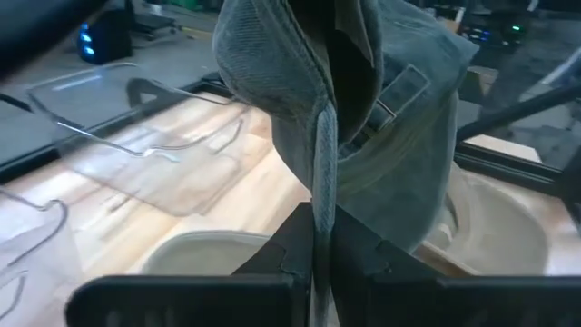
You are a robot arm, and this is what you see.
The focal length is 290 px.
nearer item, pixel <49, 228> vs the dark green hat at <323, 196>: The dark green hat at <323, 196>.
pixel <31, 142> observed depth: 414mm.
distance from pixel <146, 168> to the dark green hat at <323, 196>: 412mm.
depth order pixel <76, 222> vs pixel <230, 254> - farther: Pixel <76, 222>.
